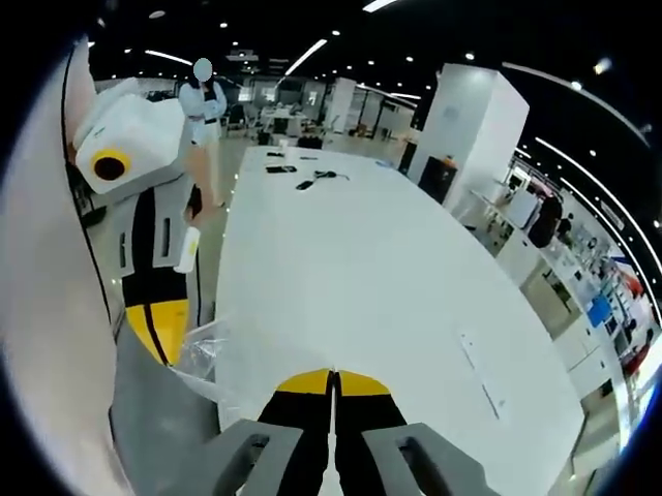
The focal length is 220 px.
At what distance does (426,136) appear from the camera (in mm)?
2748

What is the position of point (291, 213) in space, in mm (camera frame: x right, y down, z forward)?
(-146, -188, 760)

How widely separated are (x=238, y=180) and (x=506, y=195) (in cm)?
310.3

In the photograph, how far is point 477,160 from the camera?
7.058 feet

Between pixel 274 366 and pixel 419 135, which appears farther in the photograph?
pixel 419 135

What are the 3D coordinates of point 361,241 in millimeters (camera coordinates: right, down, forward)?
(99, -81, 722)

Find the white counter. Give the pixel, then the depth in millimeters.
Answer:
[352, 279], 577 millimeters

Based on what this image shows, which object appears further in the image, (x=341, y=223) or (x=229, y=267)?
(x=341, y=223)

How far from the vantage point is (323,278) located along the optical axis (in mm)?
559

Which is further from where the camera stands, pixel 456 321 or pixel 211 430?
pixel 456 321

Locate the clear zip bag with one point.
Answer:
(202, 351)

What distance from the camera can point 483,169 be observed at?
223.9cm

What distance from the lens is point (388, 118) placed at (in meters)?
5.383

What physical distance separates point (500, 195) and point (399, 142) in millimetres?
4636

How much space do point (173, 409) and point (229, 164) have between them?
3.903 meters

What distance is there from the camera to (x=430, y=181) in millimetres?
2539

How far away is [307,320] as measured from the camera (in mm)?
455

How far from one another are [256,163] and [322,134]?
5.331 m

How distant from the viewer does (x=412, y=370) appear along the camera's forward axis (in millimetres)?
411
